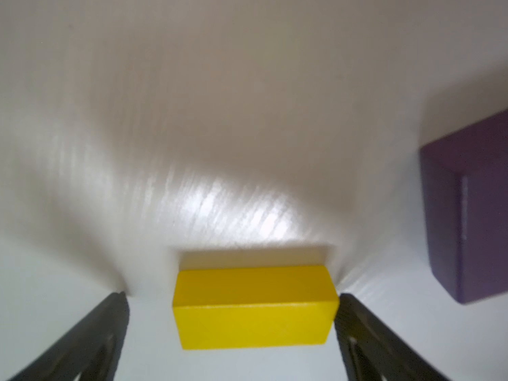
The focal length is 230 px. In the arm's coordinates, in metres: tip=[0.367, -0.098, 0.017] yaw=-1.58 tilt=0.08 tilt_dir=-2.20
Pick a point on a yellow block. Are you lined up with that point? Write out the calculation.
Yellow block: pixel (251, 306)
Going straight down, the gripper lands at: (231, 304)
Error right in the picture ≈ 0.006 m
Error up in the picture ≈ 0.014 m
Picture right, in the arm's axes = (cos(yaw), sin(yaw)) = (cos(-1.58), sin(-1.58)) = (-0.009, -1.000)
Picture up, in the arm's axes = (-sin(yaw), cos(yaw)) = (1.000, -0.009)
Move = error right × picture right + error up × picture up = 0.006 × (-0.009, -1.000) + 0.014 × (1.000, -0.009) = (0.014, -0.006) m
Goal = tip + move = (0.367, -0.098) + (0.014, -0.006) = (0.381, -0.104) m
Distance to move = √(0.014² + (-0.006)²) = 0.015 m
Lined up (within 0.02 m)? 0.015 < 0.02, so yes
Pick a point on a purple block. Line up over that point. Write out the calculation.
Purple block: pixel (489, 169)
Going straight down, the gripper lands at: (231, 304)
Error right in the picture ≈ 0.064 m
Error up in the picture ≈ 0.064 m
Picture right, in the arm's axes = (cos(yaw), sin(yaw)) = (cos(-1.58), sin(-1.58)) = (-0.009, -1.000)
Picture up, in the arm's axes = (-sin(yaw), cos(yaw)) = (1.000, -0.009)
Move = error right × picture right + error up × picture up = 0.064 × (-0.009, -1.000) + 0.064 × (1.000, -0.009) = (0.063, -0.065) m
Goal = tip + move = (0.367, -0.098) + (0.063, -0.065) = (0.430, -0.163) m
Distance to move = √(0.063² + (-0.065)²) = 0.091 m
Lined up before the move (within 0.02 m)? 0.091 ≥ 0.02, so no
